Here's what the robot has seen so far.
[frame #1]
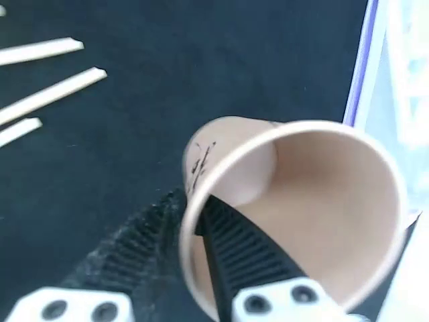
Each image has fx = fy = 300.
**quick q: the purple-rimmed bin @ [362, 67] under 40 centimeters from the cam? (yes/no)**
Yes.

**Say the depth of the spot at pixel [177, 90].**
Approx. 20.7 centimeters.

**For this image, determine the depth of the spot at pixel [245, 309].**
Approx. 7.6 centimeters.

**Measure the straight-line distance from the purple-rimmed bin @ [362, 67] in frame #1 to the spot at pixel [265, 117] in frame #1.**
Approx. 9.6 centimeters.

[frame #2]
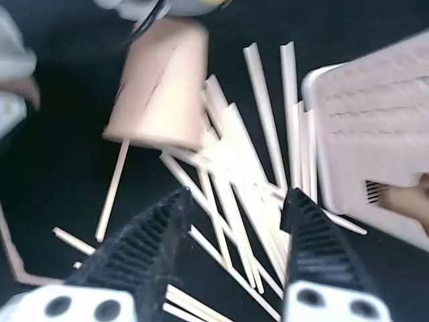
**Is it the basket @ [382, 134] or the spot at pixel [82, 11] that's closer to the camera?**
The basket @ [382, 134].

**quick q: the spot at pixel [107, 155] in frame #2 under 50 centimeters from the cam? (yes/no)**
Yes.

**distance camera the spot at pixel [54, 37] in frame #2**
Approx. 23.9 centimeters.

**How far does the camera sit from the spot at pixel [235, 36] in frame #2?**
Approx. 27.0 centimeters.

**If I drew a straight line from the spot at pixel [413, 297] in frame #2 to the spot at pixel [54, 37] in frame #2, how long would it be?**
Approx. 43.4 centimeters.

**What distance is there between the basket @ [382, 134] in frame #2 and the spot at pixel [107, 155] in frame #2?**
Approx. 20.8 centimeters.

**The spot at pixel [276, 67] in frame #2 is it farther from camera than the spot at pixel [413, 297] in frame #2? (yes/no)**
No.

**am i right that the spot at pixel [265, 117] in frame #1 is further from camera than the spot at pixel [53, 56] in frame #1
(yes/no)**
Yes.

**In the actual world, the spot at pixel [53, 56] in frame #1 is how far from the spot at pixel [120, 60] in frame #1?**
Approx. 3.7 centimeters.

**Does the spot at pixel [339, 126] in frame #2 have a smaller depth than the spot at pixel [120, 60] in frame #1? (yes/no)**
No.

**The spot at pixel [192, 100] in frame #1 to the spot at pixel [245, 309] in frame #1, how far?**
Approx. 16.0 centimeters.

